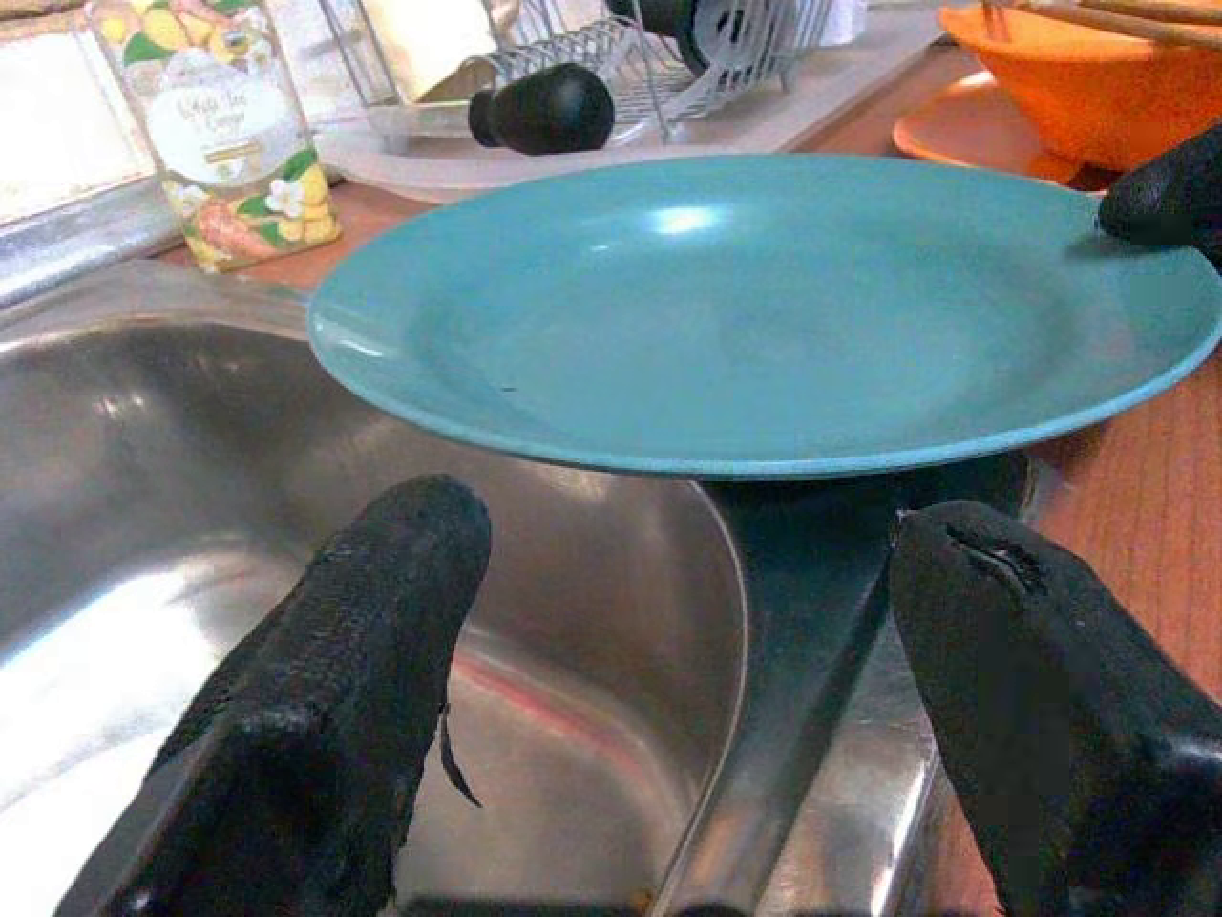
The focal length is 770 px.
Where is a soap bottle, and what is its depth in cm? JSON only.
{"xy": [201, 71], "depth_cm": 33.9}
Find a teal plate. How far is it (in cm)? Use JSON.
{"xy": [739, 316], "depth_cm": 24.2}
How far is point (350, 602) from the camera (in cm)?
7.0
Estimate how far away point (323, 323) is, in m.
0.193
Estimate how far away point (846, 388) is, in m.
0.201
